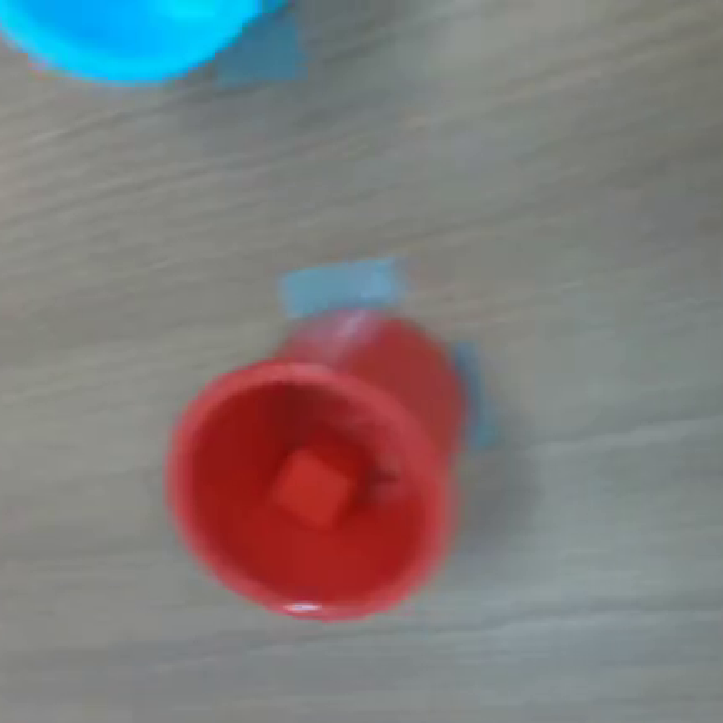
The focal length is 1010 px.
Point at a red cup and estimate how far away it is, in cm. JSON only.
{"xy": [312, 458], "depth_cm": 37.0}
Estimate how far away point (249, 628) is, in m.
0.45
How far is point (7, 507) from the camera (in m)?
0.45
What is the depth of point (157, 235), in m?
0.38
